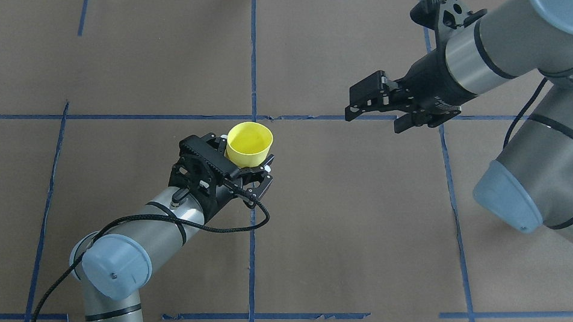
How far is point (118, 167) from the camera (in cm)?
85.4
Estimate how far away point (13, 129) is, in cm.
88.6
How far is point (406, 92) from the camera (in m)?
0.534
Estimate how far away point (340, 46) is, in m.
0.968
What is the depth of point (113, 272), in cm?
48.0
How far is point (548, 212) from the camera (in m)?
0.439
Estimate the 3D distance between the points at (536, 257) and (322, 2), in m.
0.711
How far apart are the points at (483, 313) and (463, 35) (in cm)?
54.2
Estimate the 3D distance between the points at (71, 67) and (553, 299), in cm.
107.6
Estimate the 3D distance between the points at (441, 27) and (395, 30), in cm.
51.4
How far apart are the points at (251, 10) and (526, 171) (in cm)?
73.7
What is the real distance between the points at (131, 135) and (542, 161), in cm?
72.5
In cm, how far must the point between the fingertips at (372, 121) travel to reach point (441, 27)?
17.7
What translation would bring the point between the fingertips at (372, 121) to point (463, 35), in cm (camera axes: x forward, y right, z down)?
-18.2, 5.1, -7.3
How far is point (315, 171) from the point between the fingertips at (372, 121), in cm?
23.8
